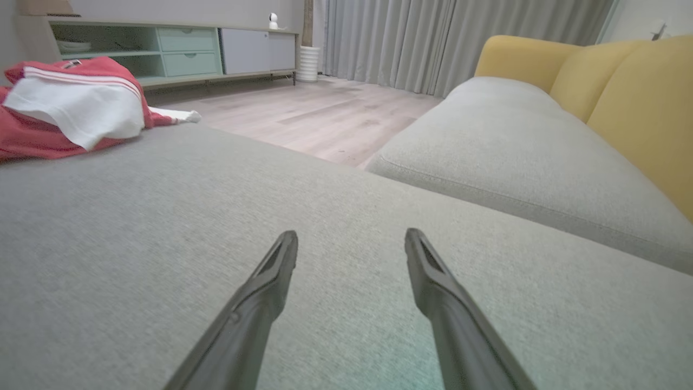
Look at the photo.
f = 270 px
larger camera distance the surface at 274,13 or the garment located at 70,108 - The surface at 274,13.
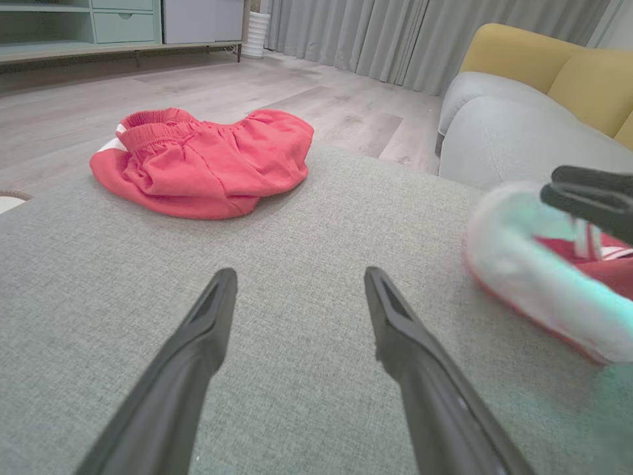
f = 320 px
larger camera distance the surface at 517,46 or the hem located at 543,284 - The surface at 517,46.
